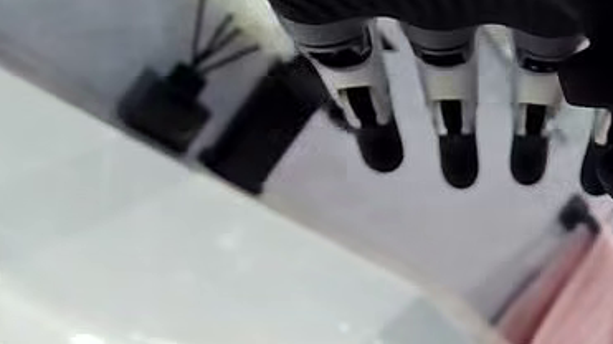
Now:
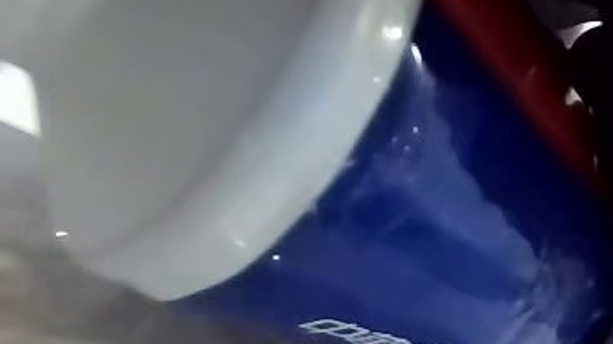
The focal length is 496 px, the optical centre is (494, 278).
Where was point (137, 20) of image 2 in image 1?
out of view
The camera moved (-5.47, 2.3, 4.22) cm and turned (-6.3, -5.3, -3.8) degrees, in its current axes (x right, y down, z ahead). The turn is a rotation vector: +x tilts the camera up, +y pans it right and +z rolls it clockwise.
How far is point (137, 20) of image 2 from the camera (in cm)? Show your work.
Match in image 1: out of view, so can't triangulate
Estimated depth ≈ 4.9 cm
